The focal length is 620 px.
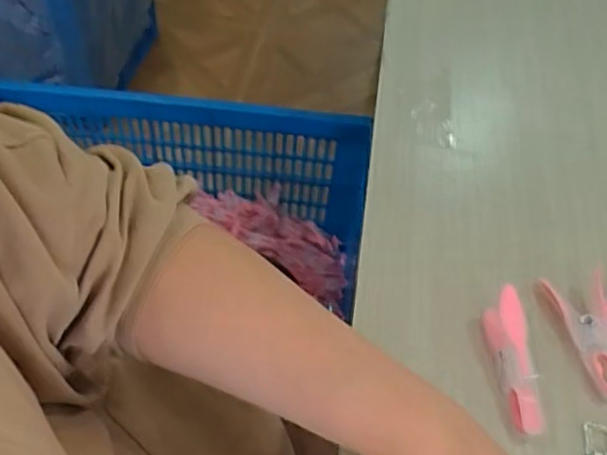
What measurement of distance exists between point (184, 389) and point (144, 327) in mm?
131

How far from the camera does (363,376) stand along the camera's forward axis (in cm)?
29.1

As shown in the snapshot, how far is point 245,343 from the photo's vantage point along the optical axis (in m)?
0.310

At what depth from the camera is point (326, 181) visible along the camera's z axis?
1090 millimetres

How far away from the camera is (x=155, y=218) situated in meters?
0.327

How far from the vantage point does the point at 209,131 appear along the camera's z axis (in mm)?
1010

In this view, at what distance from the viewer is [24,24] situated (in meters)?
1.202

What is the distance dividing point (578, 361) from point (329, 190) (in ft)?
2.461

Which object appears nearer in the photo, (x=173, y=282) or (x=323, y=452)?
(x=173, y=282)

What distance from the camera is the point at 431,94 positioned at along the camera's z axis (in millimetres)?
565

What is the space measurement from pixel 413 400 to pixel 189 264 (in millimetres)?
132

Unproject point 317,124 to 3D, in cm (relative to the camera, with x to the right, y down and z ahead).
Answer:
(2.1, -16.7, 99.8)

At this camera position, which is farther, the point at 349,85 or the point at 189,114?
the point at 349,85

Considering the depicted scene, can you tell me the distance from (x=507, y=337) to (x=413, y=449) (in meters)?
0.123

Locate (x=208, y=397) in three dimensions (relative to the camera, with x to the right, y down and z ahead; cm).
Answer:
(-6.9, 12.2, 44.2)

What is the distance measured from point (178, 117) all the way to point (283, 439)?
66.1 centimetres

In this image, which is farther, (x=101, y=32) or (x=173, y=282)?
(x=101, y=32)

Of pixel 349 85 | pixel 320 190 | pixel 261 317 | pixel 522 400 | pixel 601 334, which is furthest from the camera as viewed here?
pixel 349 85

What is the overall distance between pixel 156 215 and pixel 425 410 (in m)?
0.166

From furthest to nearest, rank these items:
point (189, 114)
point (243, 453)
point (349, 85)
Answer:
point (349, 85)
point (189, 114)
point (243, 453)

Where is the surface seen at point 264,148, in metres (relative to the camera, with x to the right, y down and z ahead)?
(-0.068, -0.134, 1.053)

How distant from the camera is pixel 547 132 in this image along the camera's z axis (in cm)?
56.6

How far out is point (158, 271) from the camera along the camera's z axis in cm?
32.7
